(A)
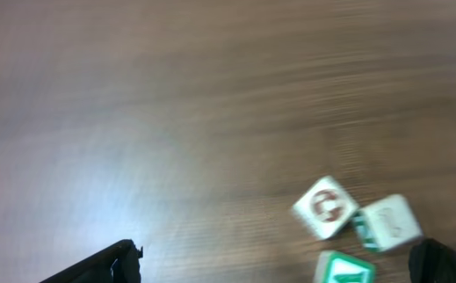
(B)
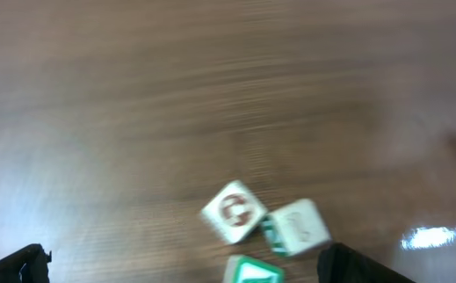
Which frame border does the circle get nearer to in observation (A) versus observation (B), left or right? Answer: right
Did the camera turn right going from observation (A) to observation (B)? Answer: yes
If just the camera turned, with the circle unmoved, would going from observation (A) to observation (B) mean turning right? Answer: yes
